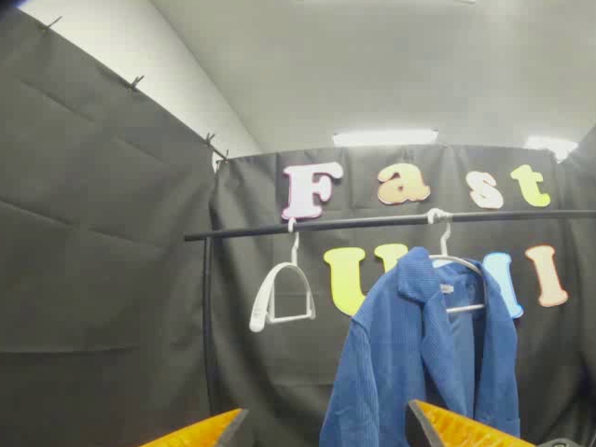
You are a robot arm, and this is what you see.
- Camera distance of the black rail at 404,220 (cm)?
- 50.0 centimetres
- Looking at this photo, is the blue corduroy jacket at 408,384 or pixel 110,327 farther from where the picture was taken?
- Pixel 110,327
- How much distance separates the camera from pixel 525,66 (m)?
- 1.563 metres
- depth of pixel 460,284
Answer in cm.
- 47.9 centimetres
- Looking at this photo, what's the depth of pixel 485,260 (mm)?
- 954 millimetres
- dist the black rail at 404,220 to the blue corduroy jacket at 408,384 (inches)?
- 12.1 inches
